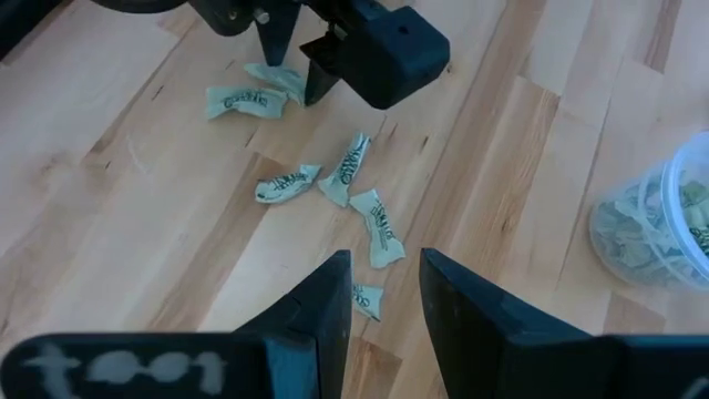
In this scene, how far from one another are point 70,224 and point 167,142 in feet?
0.273

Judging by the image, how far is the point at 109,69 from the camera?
0.272m

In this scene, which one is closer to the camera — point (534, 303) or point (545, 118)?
point (534, 303)

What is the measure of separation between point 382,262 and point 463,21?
0.239 meters

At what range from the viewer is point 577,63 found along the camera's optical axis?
0.335m

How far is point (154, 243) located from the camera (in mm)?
242

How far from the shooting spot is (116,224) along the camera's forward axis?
24.2cm

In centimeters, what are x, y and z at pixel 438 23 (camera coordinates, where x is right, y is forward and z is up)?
(7.4, 32.6, 16.4)

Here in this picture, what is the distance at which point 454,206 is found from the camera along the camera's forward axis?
0.278 metres

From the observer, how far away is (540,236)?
0.281 metres

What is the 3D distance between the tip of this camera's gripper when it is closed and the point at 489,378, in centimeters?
4.9

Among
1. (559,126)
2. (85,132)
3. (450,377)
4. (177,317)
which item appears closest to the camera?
(450,377)

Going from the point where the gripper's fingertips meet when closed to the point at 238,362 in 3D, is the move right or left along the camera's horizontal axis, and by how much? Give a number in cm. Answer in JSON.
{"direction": "left", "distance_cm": 2.2}

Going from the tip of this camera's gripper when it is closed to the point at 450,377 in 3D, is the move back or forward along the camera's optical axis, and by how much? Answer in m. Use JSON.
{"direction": "back", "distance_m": 0.026}

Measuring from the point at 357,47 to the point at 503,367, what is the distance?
165mm

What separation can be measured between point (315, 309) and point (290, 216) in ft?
0.642

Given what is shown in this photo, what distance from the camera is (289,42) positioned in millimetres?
279

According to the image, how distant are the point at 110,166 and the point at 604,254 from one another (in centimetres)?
37.1

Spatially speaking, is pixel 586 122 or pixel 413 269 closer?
pixel 413 269

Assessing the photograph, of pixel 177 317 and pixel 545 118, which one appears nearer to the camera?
pixel 177 317

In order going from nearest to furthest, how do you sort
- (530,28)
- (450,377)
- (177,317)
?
1. (450,377)
2. (177,317)
3. (530,28)

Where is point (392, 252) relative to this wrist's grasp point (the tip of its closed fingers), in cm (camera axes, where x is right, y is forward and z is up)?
(1.5, 14.4, -1.5)

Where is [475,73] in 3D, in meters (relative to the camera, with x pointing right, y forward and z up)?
(0.105, 0.316, 0.115)

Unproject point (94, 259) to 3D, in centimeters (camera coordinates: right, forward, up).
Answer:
(-17.3, 23.4, -3.7)

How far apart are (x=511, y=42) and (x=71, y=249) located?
1.278 ft

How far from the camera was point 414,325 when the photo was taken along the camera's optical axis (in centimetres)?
25.0

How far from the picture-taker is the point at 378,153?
282 millimetres
